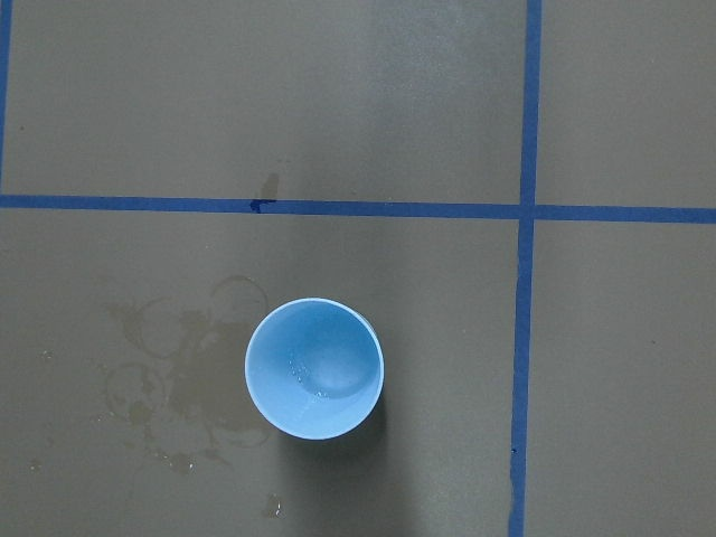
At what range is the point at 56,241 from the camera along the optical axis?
392mm

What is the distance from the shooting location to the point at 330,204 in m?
0.367

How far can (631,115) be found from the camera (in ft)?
1.126

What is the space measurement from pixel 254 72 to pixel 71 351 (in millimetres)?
251

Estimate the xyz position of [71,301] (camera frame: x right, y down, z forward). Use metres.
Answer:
(-0.218, 0.026, 0.390)

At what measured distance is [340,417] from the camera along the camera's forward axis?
305mm

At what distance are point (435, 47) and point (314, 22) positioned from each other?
3.49 inches

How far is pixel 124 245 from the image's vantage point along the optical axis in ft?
1.265

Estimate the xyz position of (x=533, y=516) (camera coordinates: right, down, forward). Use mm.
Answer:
(118, 169, 348)

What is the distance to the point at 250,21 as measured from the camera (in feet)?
1.234

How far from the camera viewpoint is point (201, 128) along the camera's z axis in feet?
1.245

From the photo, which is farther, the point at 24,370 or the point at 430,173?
the point at 24,370

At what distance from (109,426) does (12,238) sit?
0.163m

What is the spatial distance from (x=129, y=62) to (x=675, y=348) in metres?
0.436

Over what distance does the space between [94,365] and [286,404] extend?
174 mm

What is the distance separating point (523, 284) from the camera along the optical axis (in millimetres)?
350

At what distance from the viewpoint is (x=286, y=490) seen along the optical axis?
0.369 metres

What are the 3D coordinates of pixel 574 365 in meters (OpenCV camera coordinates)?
(0.145, 0.066, 0.346)

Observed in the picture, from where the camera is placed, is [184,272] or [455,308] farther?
[184,272]

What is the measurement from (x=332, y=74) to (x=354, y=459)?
0.897 ft

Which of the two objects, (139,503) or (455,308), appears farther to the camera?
(139,503)
